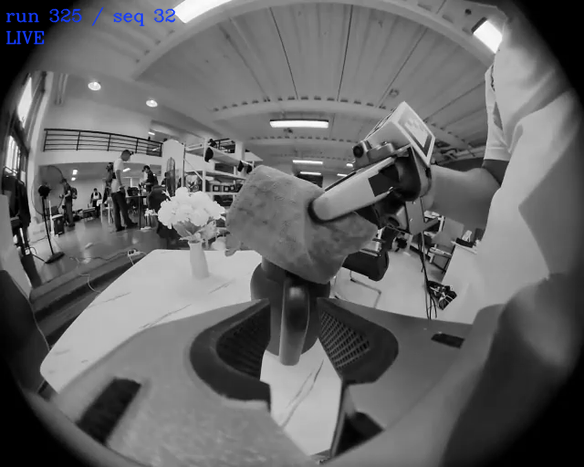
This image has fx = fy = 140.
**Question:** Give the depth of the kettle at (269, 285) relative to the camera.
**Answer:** 178 millimetres.

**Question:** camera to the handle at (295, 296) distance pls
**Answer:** 125 millimetres.

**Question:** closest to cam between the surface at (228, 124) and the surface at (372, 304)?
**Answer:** The surface at (372, 304).

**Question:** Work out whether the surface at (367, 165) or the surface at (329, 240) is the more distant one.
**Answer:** The surface at (367, 165).

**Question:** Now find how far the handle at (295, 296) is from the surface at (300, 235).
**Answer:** 59 millimetres.

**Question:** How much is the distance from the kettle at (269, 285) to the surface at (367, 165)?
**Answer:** 208 millimetres.

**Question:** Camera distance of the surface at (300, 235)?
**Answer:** 129 millimetres.

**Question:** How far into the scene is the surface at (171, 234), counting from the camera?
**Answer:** 1723 millimetres.

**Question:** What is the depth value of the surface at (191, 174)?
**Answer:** 2175 millimetres.

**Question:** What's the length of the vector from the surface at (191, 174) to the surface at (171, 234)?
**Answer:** 1233 millimetres.

